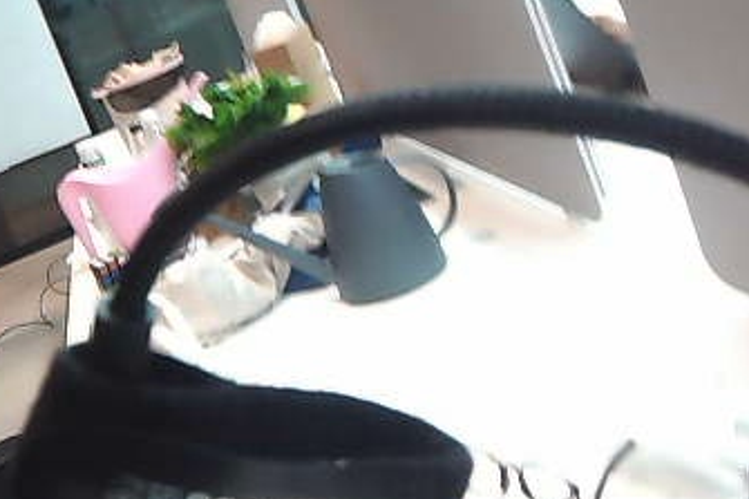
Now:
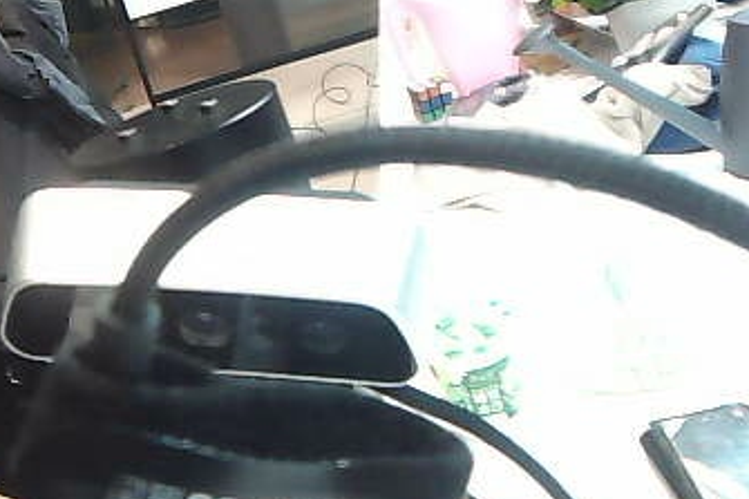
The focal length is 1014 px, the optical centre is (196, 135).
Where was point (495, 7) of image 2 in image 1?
[156, 182]
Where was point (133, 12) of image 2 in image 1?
out of view
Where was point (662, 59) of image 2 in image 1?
[289, 211]
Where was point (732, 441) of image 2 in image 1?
out of view
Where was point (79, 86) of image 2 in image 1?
out of view
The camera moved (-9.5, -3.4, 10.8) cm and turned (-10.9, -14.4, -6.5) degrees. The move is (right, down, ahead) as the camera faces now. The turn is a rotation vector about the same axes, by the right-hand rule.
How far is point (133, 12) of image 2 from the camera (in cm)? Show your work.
In image 1: out of view, so can't triangulate
Depth by eye ≈ 458.2 cm
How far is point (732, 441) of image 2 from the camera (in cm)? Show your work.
In image 1: out of view, so can't triangulate
Depth by eye ≈ 72.7 cm
